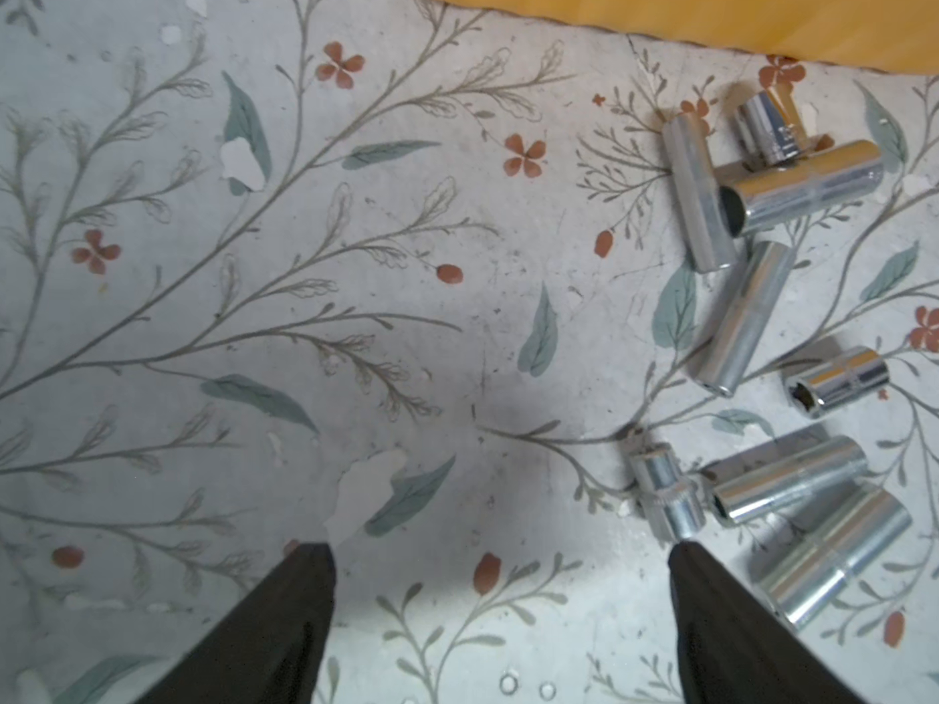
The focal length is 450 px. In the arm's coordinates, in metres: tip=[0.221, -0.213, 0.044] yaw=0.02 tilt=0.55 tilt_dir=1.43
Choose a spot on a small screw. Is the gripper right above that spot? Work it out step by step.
Small screw: pixel (665, 496)
Going straight down, the gripper lands at: (501, 503)
Offset right in the image ≈ 0.048 m
Offset up in the image ≈ 0.002 m
Image right, in the arm's axes = (cos(yaw), sin(yaw)) = (cos(0.02), sin(0.02)) = (1.000, 0.020)
Image up, in the arm's axes = (-sin(yaw), cos(yaw)) = (-0.020, 1.000)
Move = offset right * image right + offset up * image up = 0.048 * (1.000, 0.020) + 0.002 * (-0.020, 1.000) = (0.048, 0.003) m
Goal = tip + move = (0.221, -0.213) + (0.048, 0.003) = (0.269, -0.210) m
Distance to move = sqrt(0.048^2 + 0.003^2) = 0.048 m
Lined up (within 0.02 m)? 0.048 >= 0.02, so no
